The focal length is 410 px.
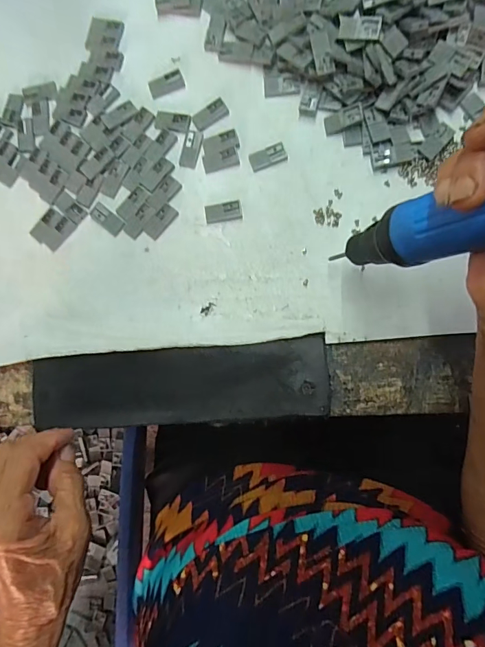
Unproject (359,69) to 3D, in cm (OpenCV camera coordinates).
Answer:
(8.4, -18.2, 29.2)

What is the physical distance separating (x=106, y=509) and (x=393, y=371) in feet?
1.160

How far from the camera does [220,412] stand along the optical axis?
28.2 centimetres

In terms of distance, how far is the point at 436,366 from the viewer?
0.936ft

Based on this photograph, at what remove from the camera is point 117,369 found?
289 millimetres

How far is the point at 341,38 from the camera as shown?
29.3 cm

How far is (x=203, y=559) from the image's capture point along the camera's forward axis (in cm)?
29.3

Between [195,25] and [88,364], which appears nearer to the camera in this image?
[88,364]

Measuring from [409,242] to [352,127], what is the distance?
0.153 m

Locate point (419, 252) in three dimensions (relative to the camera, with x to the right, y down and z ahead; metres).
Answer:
(0.086, -0.035, 0.198)

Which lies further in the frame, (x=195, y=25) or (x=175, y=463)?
(x=175, y=463)

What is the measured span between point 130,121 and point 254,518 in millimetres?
329

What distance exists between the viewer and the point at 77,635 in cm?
45.3

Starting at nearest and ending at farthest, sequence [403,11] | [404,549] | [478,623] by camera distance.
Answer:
1. [478,623]
2. [404,549]
3. [403,11]

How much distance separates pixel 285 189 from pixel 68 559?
284 mm

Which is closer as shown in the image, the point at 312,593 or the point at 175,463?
the point at 312,593

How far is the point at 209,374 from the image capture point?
0.285 meters

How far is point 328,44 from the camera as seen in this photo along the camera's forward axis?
0.295 meters

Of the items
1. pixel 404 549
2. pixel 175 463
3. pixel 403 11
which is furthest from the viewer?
pixel 175 463

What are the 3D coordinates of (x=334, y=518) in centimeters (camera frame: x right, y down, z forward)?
(6.7, 14.4, 29.9)

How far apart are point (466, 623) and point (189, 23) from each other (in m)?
0.446

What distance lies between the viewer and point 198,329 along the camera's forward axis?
295mm

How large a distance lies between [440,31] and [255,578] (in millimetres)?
393
